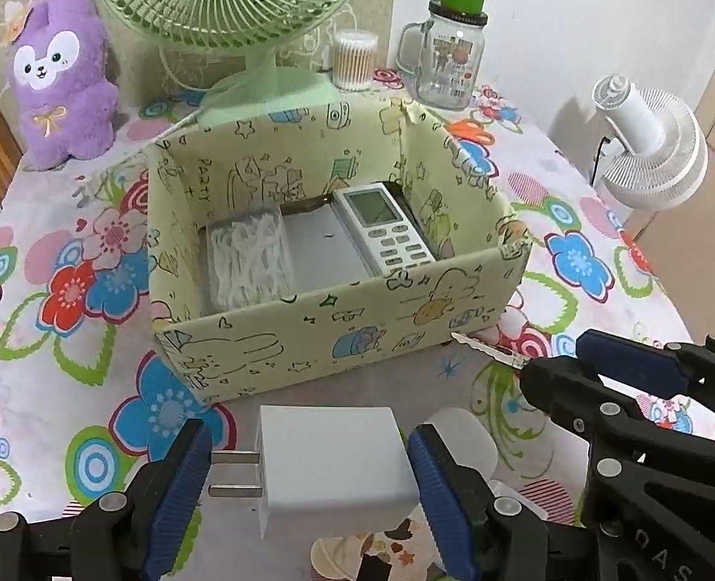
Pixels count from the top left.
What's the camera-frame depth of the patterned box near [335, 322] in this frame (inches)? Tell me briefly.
Depth: 7.0 in.
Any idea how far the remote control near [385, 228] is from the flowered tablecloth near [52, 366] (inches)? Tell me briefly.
Looks like 10.8 in.
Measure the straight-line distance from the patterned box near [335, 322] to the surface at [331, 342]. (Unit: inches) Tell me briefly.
About 0.8 in, straight-line.
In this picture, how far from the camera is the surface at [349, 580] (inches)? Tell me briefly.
6.6 in from the camera.
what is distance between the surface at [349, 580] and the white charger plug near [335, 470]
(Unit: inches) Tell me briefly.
About 5.1 in, straight-line.
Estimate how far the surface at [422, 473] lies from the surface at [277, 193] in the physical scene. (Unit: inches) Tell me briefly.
About 9.3 in apart.
